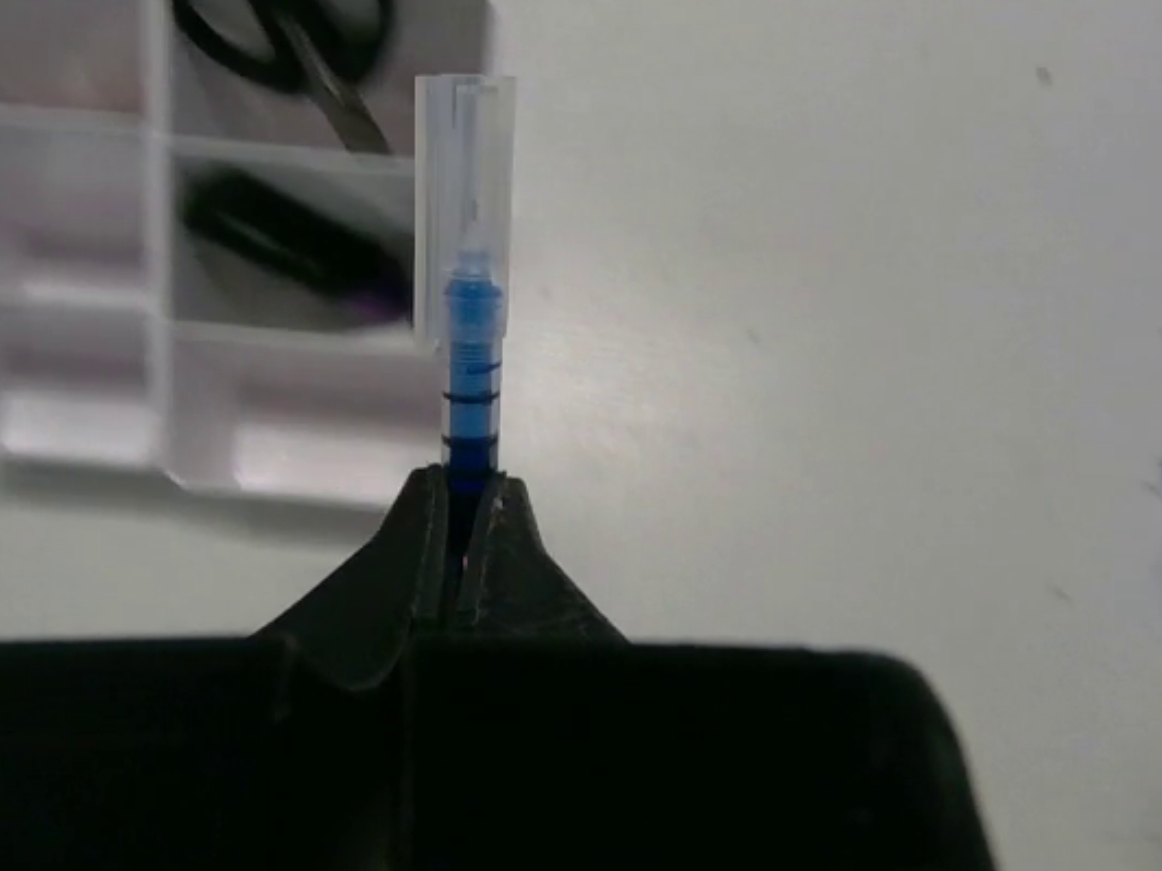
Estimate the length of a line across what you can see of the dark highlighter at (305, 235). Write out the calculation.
Real size ~ 2.7 cm
Opposite edges: (284, 278), (318, 210)
Size in pixels = sqrt((318 - 284)**2 + (278 - 210)**2) = 76 px
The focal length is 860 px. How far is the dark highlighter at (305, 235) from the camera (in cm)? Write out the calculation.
Distance = focal length * real size / size in pixels = 860 * 2.7 / 76 = 30.6 cm
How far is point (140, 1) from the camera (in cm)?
26.1
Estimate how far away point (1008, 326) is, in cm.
36.7
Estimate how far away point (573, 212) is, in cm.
37.1
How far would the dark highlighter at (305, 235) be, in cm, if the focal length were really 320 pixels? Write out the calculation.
Distance = focal length * real size / size in pixels = 320 * 2.7 / 76 = 11.4 cm
